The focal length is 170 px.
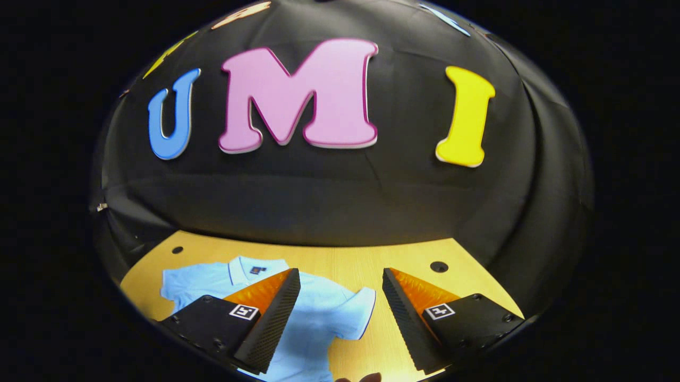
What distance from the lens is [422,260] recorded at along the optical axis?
39.0 cm

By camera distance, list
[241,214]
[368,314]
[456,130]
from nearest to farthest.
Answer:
1. [368,314]
2. [456,130]
3. [241,214]

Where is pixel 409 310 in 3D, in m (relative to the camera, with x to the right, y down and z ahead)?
(0.039, 0.073, 0.068)

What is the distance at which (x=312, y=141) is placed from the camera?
317mm

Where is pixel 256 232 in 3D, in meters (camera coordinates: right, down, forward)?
(-0.242, 0.119, 0.440)

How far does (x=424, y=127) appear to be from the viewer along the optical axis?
30.8cm

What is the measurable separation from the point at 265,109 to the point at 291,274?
0.327 m

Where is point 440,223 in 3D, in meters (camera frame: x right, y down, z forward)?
(0.294, 0.090, 0.430)

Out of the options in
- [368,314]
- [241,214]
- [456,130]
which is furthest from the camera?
[241,214]

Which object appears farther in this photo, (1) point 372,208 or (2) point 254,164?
(1) point 372,208

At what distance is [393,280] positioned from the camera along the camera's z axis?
0.110 metres

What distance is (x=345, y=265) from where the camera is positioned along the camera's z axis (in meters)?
0.399

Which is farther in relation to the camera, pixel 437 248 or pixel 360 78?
pixel 437 248

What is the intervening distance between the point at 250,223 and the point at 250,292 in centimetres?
38.5

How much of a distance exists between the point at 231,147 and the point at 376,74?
1.154 ft

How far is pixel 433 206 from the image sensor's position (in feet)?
1.314

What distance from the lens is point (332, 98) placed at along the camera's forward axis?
276 millimetres

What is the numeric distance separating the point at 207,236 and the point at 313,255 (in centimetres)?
42.0

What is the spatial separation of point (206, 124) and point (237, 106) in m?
0.096

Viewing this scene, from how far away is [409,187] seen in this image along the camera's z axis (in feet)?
1.228

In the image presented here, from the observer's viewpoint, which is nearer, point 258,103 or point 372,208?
point 258,103

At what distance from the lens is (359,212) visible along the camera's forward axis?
406 millimetres

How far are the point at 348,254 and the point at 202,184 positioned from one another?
0.459 meters
